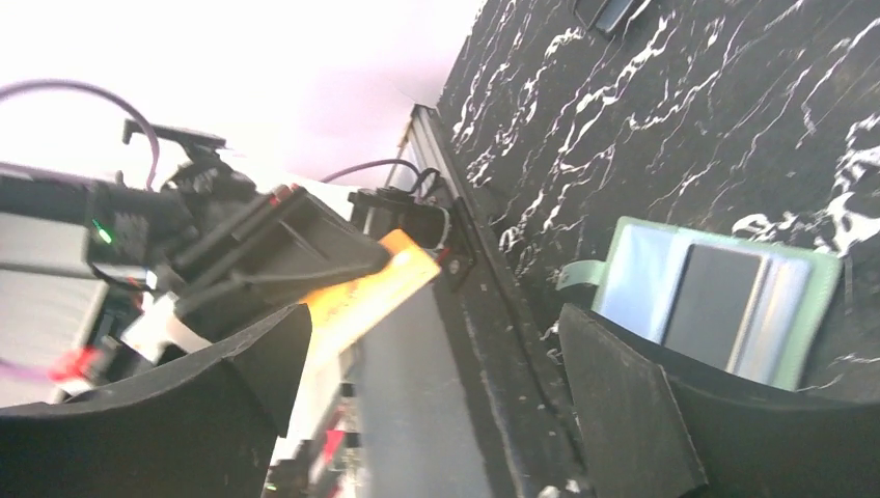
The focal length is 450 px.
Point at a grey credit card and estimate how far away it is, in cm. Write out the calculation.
Pixel: (722, 277)
Endpoints: (677, 292), (752, 315)
Apparent size = sqrt((752 - 677)^2 + (315 - 292)^2) = 78 px
Actual size ≈ 5.0 cm
Depth = focal length * actual size / apparent size = 450 * 5.0 / 78 = 28.8 cm
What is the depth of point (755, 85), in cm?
29.7
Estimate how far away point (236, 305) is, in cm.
24.5
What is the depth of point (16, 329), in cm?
201.0
